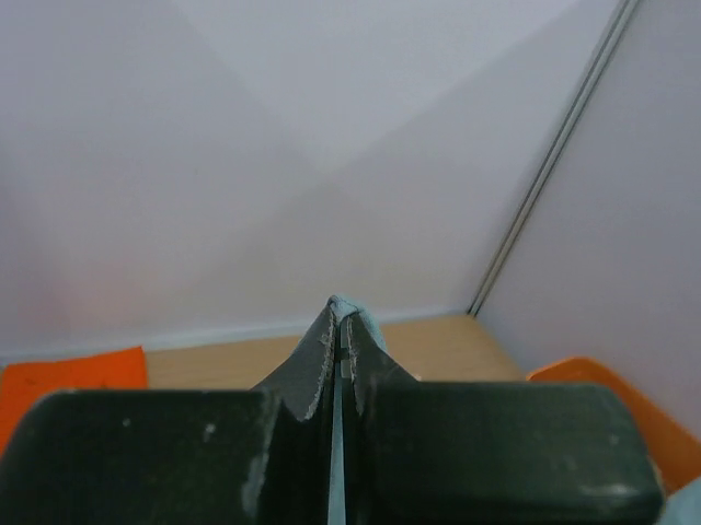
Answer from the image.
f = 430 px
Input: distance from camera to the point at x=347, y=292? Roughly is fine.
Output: 106 centimeters
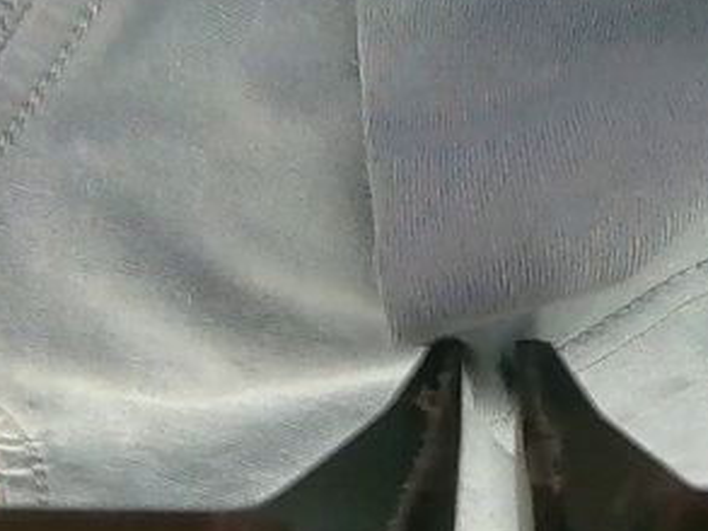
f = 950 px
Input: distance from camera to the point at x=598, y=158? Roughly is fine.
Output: 12 centimeters
